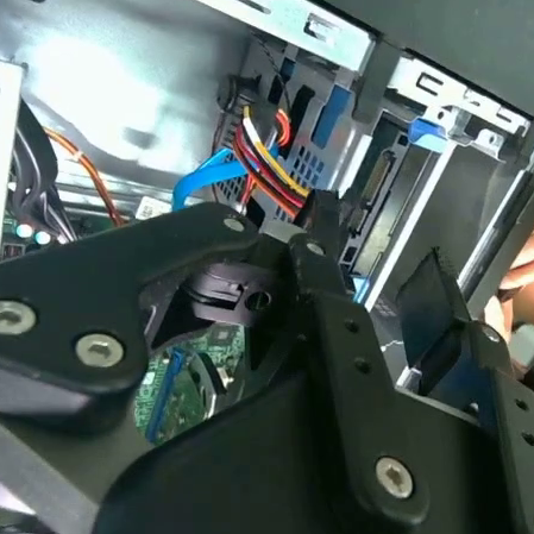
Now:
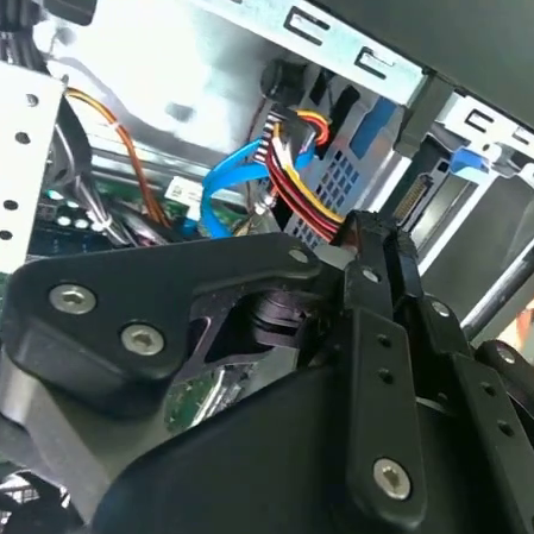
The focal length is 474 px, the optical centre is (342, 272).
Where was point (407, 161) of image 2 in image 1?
[367, 138]
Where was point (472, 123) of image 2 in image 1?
[423, 86]
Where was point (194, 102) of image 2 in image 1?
[153, 128]
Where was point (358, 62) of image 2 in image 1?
[307, 29]
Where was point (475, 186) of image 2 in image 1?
[436, 156]
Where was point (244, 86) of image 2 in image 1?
[201, 107]
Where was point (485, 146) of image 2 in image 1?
[440, 114]
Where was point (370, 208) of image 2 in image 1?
[339, 191]
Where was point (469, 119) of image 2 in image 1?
[419, 83]
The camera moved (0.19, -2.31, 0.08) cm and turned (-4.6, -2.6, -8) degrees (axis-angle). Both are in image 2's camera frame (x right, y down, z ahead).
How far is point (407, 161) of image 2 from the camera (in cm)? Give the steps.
In image 1: (367, 138)
Lens distortion: small
Without the rotation = (367, 138) rotated by (4.6, 2.6, 8) degrees = (411, 102)
Disparity in y = 102 - 161 = -59 px
Pixels from centre = 102 - 272 = -170 px
Depth = (focal length * move down - pixels from centre * move ahead) / disparity = (474 * (-2.31) - (-170) * 0.08) / (-59) = (-1094.94 - (-13.6)) / (-59) = -1081.34 / (-59) = 18.3 cm
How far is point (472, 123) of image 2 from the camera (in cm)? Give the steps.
In image 1: (423, 86)
Lens distortion: small
Without the rotation = (423, 86) rotated by (4.6, 2.6, 8) degrees = (478, 54)
Disparity in y = 54 - 123 = -69 px
Pixels from centre = 54 - 272 = -218 px
Depth = (focal length * move down - pixels from centre * move ahead) / disparity = (474 * (-2.31) - (-218) * 0.08) / (-69) = (-1094.94 - (-17.44)) / (-69) = -1077.5 / (-69) = 15.6 cm
